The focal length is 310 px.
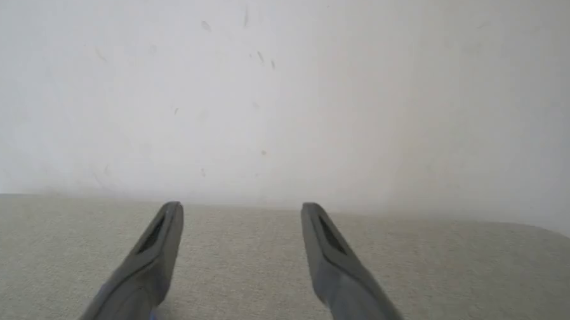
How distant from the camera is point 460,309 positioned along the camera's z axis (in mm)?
301

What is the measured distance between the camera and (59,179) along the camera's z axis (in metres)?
0.645

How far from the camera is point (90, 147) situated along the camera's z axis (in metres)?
0.591

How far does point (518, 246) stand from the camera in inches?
15.18

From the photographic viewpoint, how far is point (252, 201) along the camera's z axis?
0.598 m

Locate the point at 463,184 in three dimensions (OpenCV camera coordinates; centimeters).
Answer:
(28.1, 4.0, 52.7)

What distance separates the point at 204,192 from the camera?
606 mm

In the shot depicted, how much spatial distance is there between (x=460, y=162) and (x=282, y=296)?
36.4 cm

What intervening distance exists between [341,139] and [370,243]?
0.613 feet

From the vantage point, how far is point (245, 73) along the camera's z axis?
1.593ft

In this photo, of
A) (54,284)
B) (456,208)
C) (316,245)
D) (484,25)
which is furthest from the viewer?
(456,208)

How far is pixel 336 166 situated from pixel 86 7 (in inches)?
18.45

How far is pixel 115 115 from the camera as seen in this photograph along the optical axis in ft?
1.801

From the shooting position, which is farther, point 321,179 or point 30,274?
point 321,179

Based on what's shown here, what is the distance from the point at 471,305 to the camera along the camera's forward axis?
305 millimetres

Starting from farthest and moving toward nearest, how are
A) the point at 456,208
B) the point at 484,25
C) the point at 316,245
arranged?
the point at 456,208
the point at 484,25
the point at 316,245

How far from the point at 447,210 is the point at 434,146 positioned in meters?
0.124

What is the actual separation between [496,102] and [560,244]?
0.198 metres

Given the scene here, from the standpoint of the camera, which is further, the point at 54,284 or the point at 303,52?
the point at 303,52

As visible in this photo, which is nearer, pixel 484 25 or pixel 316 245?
pixel 316 245

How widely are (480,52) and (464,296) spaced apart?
12.07 inches

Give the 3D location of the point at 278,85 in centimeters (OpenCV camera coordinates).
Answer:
(-1.2, -11.2, 48.9)

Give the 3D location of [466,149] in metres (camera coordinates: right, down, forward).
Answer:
(0.269, -0.015, 0.501)
